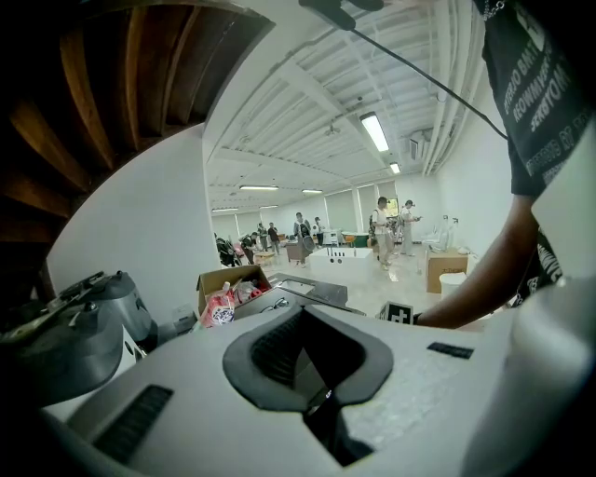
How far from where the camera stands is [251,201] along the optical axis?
15.989ft

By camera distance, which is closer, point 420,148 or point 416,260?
point 420,148

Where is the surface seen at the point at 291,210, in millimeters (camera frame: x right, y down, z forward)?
(-362, -1098, 5418)

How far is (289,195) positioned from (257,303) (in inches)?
186.51

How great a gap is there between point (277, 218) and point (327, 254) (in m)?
2.91

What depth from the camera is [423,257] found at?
3.20 m

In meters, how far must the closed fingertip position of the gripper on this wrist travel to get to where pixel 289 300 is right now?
0.60

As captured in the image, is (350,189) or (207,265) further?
(350,189)

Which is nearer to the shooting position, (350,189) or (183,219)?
(183,219)

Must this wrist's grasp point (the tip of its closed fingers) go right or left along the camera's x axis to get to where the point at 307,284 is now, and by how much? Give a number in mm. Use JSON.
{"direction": "right", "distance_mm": 73}

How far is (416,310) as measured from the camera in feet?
5.21

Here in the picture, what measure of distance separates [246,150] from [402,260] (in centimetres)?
461.8

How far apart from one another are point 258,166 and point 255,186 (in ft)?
3.58

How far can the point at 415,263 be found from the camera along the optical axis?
3.03 m

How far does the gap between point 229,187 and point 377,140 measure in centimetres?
403.6

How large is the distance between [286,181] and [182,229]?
3.67 metres

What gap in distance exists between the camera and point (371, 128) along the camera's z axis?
1418mm

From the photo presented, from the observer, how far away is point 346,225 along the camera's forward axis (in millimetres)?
4991

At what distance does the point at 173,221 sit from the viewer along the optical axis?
1100mm

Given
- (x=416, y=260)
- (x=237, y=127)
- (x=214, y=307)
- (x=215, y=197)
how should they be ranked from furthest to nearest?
(x=215, y=197) > (x=416, y=260) > (x=237, y=127) > (x=214, y=307)

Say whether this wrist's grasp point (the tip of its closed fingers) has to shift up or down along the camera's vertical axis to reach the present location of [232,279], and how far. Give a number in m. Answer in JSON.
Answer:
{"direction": "down", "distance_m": 0.298}

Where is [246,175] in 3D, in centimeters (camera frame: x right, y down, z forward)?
(-143.0, -166.1, 342.4)

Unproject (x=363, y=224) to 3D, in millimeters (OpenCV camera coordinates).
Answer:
(2287, -512, 4832)

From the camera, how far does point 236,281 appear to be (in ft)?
3.79

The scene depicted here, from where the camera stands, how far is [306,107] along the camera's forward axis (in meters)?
1.43

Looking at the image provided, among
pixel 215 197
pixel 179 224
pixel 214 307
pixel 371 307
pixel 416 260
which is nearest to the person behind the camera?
pixel 214 307

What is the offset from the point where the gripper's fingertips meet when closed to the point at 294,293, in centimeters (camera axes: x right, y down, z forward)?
(-3.7, 24.0, 60.2)
